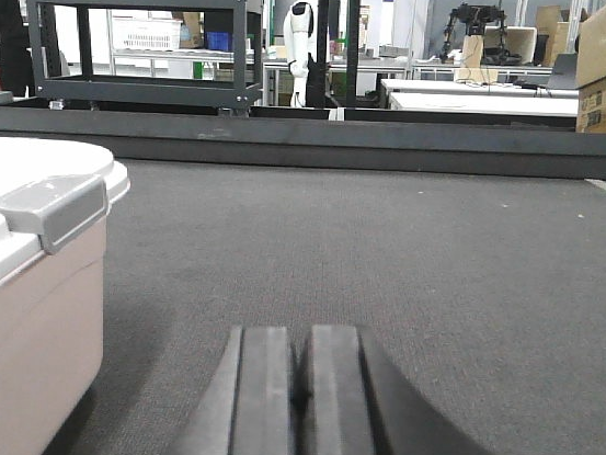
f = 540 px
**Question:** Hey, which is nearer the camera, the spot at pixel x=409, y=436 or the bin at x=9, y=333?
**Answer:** Pretty sure it's the spot at pixel x=409, y=436.

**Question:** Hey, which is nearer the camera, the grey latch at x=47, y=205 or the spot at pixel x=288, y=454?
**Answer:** Pretty sure it's the spot at pixel x=288, y=454.

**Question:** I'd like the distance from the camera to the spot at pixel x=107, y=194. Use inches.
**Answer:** The spot at pixel x=107, y=194 sits about 11.7 in away.

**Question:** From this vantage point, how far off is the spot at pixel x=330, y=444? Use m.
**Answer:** That's 0.080 m.

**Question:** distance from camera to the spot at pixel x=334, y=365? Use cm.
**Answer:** I'd estimate 9.8 cm.

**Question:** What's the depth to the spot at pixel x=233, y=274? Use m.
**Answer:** Somewhere near 0.538 m.

